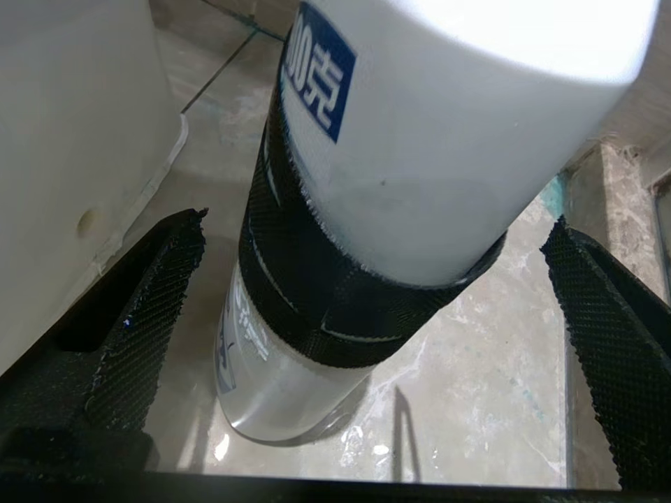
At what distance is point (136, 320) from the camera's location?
8.2 cm

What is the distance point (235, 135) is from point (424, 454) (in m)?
0.231

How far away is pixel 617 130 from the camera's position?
371mm

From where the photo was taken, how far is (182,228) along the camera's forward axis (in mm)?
105

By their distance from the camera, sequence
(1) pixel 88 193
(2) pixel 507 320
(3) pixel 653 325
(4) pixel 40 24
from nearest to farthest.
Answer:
1. (3) pixel 653 325
2. (4) pixel 40 24
3. (1) pixel 88 193
4. (2) pixel 507 320

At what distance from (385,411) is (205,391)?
0.307 feet

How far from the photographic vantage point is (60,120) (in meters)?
0.174

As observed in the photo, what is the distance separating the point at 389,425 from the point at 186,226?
174mm

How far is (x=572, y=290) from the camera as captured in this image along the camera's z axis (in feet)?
0.344

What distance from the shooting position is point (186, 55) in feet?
1.129

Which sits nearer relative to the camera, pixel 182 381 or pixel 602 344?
pixel 602 344

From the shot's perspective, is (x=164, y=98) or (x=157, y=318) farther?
(x=164, y=98)

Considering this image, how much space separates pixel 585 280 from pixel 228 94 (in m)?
0.294

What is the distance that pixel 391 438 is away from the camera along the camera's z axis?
233mm

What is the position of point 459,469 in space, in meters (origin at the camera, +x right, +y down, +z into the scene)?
(0.065, 0.114, 0.235)

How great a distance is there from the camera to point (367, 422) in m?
0.233

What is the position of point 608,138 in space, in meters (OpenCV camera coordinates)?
(0.230, -0.095, 0.380)

